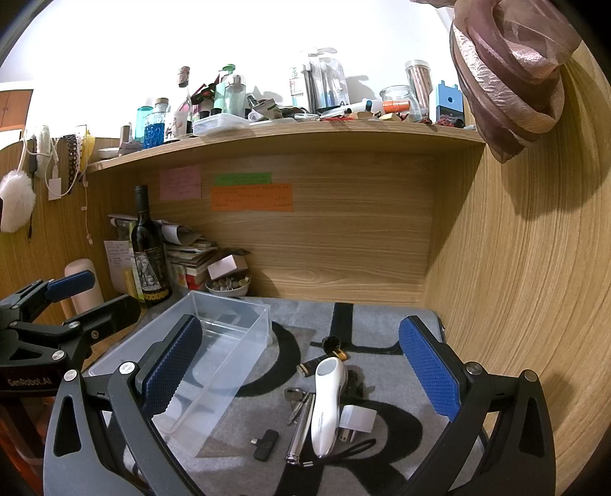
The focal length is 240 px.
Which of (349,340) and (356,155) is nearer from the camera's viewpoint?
(349,340)

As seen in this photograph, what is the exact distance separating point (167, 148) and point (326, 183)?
326 mm

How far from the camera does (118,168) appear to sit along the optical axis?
1.277ft

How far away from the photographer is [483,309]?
23.7 cm

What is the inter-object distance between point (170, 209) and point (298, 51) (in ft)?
1.715

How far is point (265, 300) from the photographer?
520 mm

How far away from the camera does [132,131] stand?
416 millimetres

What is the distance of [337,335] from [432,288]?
0.763 ft

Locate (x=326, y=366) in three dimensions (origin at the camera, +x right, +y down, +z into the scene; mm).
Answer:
(38, 159, 299)

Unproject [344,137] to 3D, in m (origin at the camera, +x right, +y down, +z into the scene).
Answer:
(0.064, -0.162, 0.297)

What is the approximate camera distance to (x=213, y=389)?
0.213 meters

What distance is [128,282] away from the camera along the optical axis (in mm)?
464

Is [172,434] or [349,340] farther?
[349,340]

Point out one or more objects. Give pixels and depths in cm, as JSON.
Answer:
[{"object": "white plug", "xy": [357, 420], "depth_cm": 20.1}, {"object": "small black adapter", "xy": [266, 444], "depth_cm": 19.9}]

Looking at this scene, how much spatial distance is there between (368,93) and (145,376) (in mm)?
586

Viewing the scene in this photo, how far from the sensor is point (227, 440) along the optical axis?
20.2 cm

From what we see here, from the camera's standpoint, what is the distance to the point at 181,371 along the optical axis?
82 millimetres
